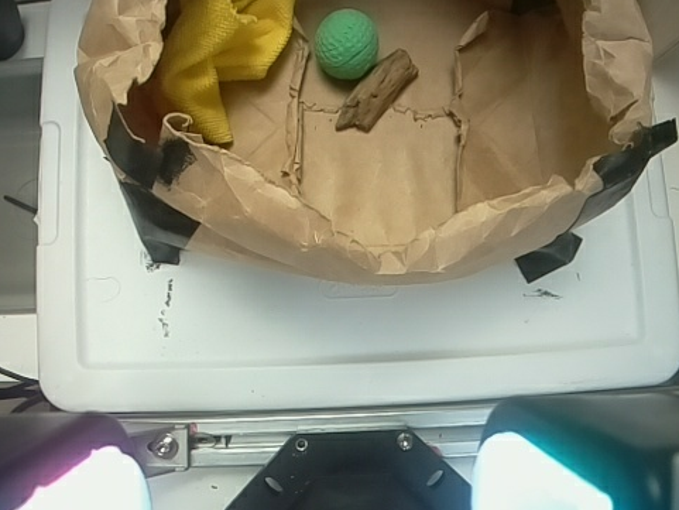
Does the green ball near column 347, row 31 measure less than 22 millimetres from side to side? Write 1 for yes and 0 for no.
0

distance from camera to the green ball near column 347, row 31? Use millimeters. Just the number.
278

